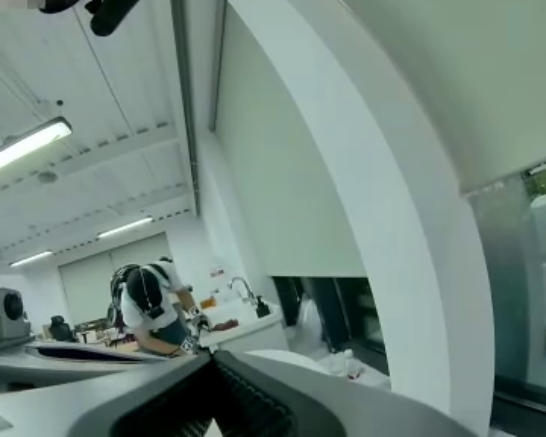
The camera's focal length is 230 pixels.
Question: Identify the one closer to the camera: the surface at (112,114) or the surface at (401,93).
Answer: the surface at (401,93)

Question: In this photo, does the surface at (85,295) lie less than 680 cm from the point the shot was taken from? True or false?
Answer: true

Question: From the camera, how far is the surface at (166,40)?
Answer: 126 cm

Question: Compute the norm of the vector from the surface at (85,295) to the surface at (112,114).
Answer: 350 cm

Question: The surface at (170,64) is how far from the camera?
Answer: 148 cm

Question: how far apart the surface at (401,93) and the surface at (213,99)
Answer: 185 cm

Question: So how far away from us is the surface at (213,99) in this picture?
Answer: 193 cm

Question: What's the camera's distance to the surface at (179,38)?
Answer: 137 cm

